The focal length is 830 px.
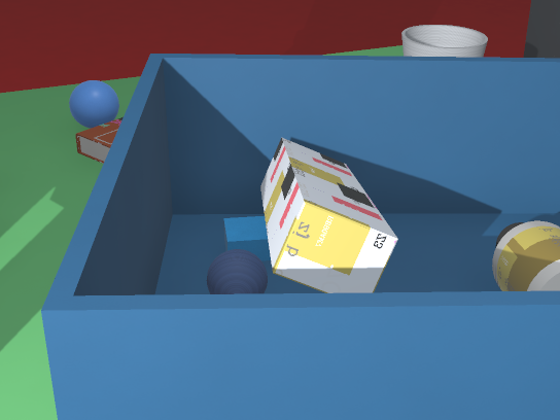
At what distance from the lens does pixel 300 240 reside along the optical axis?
0.38 meters

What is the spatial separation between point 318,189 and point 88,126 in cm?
37.8

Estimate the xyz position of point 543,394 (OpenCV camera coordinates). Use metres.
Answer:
(0.102, 0.072, 0.317)

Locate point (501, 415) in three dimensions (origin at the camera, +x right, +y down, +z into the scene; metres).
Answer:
(0.087, 0.080, 0.321)

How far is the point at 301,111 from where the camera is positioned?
0.57 meters

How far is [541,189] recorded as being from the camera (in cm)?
60.1

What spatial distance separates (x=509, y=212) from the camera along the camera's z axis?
0.61 metres

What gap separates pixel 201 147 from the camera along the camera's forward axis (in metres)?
0.58

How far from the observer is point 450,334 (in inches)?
11.92

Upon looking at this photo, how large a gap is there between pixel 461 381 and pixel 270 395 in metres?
0.07

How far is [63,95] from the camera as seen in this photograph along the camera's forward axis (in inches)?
32.85

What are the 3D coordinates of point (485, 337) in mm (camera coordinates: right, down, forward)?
(76, 47, 304)

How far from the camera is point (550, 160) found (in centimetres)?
59.0

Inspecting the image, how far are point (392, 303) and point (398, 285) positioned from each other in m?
0.23

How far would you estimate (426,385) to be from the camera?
31.4cm
